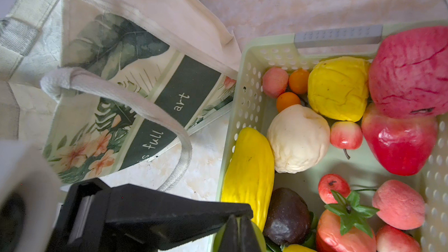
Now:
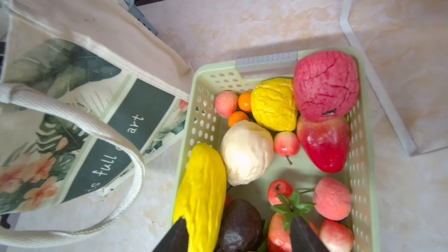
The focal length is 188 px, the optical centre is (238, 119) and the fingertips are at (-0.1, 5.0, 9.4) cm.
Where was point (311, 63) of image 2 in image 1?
[410, 44]
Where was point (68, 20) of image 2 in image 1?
out of view
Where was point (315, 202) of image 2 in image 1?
[377, 207]
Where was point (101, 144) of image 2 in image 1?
[151, 122]
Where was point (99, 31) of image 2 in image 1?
[145, 0]
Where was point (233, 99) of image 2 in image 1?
[284, 78]
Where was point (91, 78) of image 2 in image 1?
[139, 55]
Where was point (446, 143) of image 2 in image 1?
out of view
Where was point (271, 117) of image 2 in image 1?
[332, 105]
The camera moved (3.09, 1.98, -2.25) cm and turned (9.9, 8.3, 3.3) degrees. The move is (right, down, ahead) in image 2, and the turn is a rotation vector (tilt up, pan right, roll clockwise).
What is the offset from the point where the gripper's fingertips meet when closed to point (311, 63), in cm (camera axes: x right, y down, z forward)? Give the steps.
Match in image 1: (410, 44)
Lens distortion: small
With the camera's turn undone = (410, 44) rotated by (-9.9, -8.3, -3.3) degrees = (356, 78)
Shift in x = 356 - 311 = 45 px
Pixels from centre = 356 - 238 = 118 px
Depth = (focal length * move right - pixels from centre * move ahead) / shift = (188 * 3.09 - 118 * (-2.25)) / 45 = (580.92 - (-265.5)) / 45 = 846.42 / 45 = 18.8 cm
Right of the camera ≈ 7.4 cm
Down from the camera ≈ -5.2 cm
From the fingertips = (right, down, depth) - fingertips = (7.4, -5.2, 18.8) - (-0.1, 5.0, 9.4) = (7.5, -10.2, 9.4) cm
Between the fingers? no
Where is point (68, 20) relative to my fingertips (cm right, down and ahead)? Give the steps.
Match in image 1: out of view, so can't triangulate
Depth by eye ≈ 18.9 cm
Right of the camera ≈ -17.1 cm
Down from the camera ≈ -9.3 cm
From the fingertips = (right, down, depth) - fingertips = (-17.1, -9.3, 18.9) - (-0.1, 5.0, 9.4) = (-17.0, -14.3, 9.5) cm
Between the fingers? no
